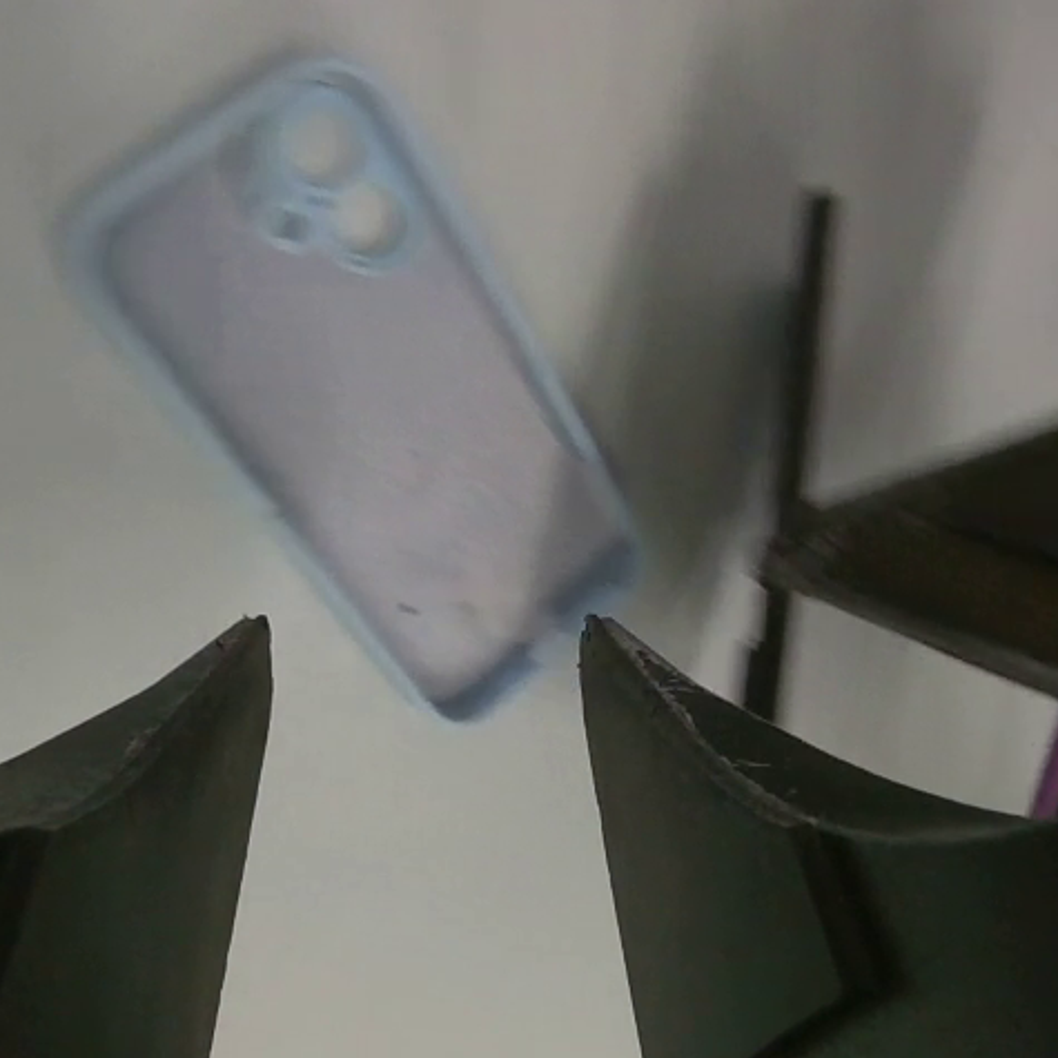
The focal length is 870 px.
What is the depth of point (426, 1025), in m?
0.254
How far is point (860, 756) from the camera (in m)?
0.313
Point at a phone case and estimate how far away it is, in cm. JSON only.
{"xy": [297, 283], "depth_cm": 18.9}
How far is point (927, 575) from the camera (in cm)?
17.5
